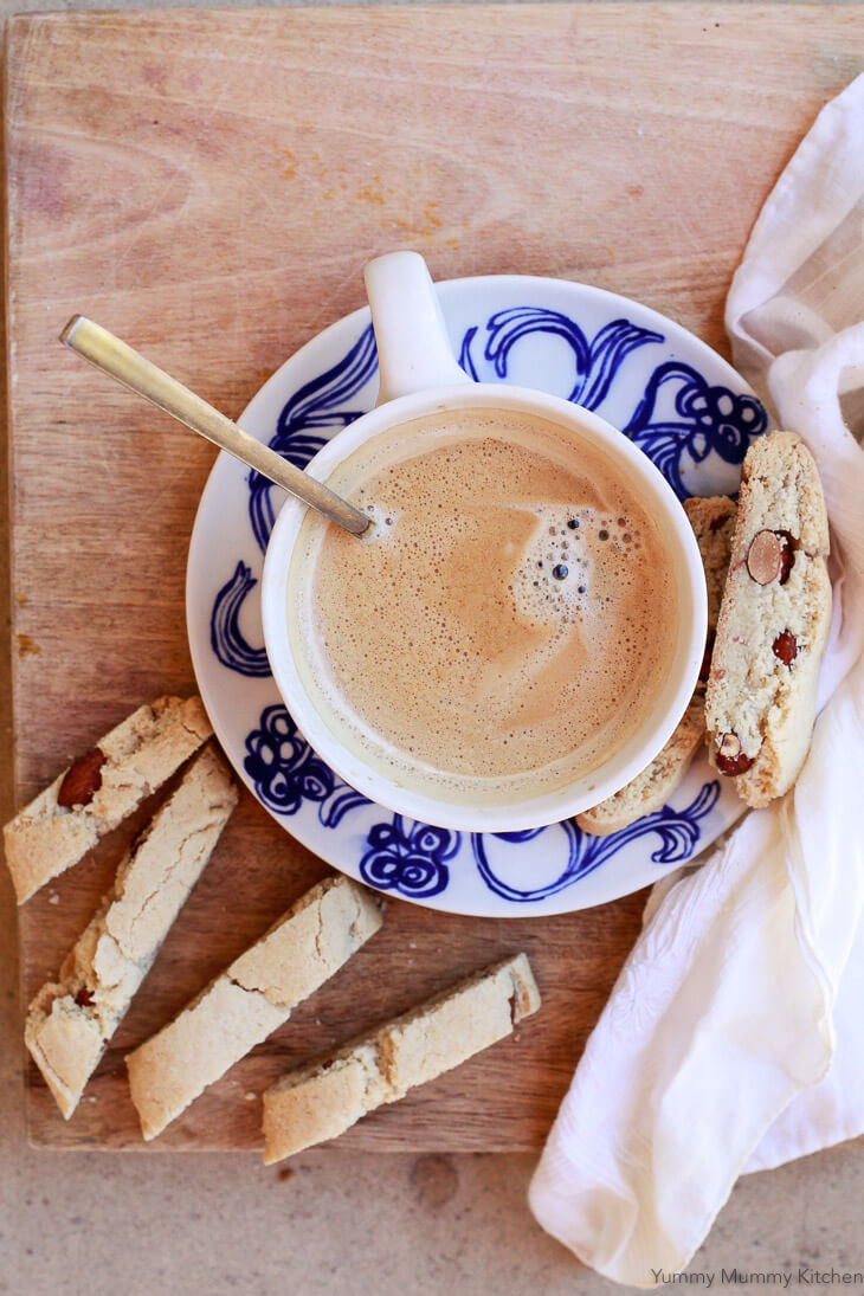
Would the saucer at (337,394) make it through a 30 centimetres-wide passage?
yes
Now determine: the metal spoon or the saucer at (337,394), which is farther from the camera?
the saucer
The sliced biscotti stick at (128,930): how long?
9.4 centimetres, roughly.
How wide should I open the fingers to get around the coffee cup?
Looks like 10.0 centimetres.
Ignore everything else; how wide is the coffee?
It measures about 9.2 centimetres.
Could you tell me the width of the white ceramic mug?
I'd estimate 9.5 centimetres.
